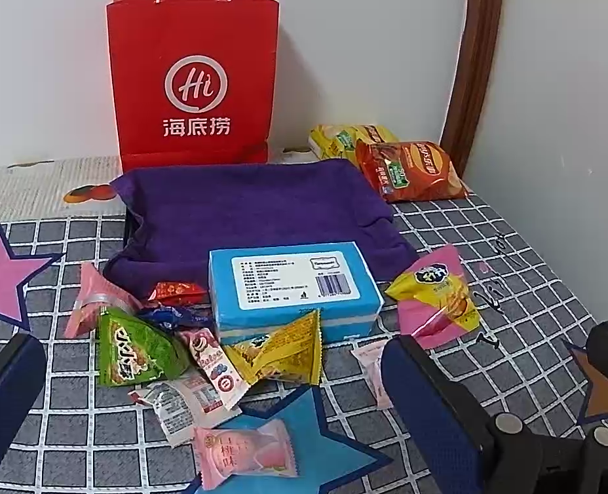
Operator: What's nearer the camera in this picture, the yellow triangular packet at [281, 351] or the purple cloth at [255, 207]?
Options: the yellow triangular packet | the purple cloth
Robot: the yellow triangular packet
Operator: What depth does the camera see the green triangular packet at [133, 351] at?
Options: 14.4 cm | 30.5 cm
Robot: 30.5 cm
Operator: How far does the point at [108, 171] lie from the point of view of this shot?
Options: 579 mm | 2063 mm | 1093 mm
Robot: 579 mm
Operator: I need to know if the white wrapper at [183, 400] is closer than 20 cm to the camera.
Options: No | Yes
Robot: No
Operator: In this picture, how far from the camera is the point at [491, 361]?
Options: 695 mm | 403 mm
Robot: 403 mm
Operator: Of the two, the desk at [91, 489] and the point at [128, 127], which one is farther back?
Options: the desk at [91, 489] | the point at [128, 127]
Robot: the point at [128, 127]
